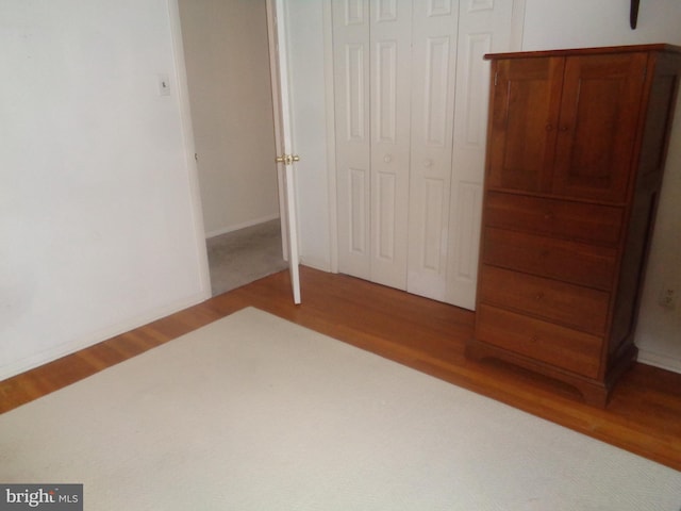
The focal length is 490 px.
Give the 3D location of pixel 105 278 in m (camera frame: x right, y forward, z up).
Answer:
(-1.34, 2.80, -0.13)

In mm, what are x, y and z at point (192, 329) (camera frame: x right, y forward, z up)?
(-896, 2957, -447)

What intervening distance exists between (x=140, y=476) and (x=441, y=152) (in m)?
2.27

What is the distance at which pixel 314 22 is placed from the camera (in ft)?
10.8

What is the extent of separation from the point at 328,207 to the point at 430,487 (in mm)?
2270

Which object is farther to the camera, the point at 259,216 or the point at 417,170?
the point at 259,216

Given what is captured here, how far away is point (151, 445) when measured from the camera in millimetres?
1979

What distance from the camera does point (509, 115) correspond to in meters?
2.09

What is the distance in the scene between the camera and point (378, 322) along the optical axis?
300cm

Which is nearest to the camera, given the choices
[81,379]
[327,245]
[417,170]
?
[81,379]

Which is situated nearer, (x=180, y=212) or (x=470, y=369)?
(x=470, y=369)

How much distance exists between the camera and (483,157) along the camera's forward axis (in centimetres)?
277

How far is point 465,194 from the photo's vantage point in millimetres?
2910

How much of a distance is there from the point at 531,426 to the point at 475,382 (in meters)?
0.37

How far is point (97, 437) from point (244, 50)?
3.81m

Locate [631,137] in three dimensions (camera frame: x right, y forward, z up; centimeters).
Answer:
(109, 183, 44)

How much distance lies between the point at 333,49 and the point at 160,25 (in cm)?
108

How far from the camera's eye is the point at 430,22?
2.77 metres

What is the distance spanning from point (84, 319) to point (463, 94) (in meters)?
2.48

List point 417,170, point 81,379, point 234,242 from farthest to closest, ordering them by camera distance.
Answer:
point 234,242 → point 417,170 → point 81,379

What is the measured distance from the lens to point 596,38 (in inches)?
88.5

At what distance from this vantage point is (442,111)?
9.41 feet

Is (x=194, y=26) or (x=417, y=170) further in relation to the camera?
(x=194, y=26)
